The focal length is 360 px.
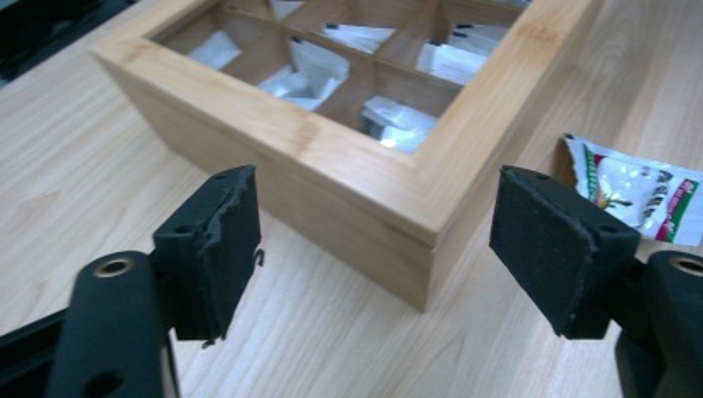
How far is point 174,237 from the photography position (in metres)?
0.070

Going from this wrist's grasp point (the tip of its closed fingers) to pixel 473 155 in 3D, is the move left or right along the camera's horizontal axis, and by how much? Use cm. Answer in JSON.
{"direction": "right", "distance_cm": 3.5}

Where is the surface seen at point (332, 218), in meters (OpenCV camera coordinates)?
(-0.009, 0.009, 0.166)

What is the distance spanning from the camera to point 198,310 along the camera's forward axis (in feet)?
0.249

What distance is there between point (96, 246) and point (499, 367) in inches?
9.95

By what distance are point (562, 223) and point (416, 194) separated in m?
0.054

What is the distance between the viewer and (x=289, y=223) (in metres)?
0.219

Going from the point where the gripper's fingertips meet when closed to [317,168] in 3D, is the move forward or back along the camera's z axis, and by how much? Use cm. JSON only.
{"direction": "forward", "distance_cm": 2.8}

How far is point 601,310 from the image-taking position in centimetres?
7.6

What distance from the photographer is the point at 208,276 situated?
0.074m

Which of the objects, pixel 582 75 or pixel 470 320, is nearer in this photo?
pixel 470 320

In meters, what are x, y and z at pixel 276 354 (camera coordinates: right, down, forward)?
(-0.039, 0.080, 0.185)

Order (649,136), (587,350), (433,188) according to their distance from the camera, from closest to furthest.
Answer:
(433,188) < (587,350) < (649,136)

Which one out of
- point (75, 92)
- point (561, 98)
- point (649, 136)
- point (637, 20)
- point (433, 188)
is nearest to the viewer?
point (433, 188)

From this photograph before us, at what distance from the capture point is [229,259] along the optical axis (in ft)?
0.279

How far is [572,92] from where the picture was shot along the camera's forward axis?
0.261 meters

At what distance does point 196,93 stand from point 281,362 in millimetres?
141

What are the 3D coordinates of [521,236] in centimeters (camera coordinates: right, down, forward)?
(4.4, 1.0, 9.3)

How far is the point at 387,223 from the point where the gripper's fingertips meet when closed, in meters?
0.023

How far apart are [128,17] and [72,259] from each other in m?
0.310

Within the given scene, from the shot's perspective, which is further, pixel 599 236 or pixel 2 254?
pixel 2 254

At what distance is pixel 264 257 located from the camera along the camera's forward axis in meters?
0.216

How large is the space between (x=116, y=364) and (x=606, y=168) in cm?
24.8

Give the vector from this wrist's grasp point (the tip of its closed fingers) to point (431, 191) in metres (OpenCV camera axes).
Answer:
(0.018, -0.005, 0.015)

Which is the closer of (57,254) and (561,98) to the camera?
(57,254)

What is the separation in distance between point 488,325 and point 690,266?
0.126 m

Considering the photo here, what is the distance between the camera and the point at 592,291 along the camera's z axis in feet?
0.242
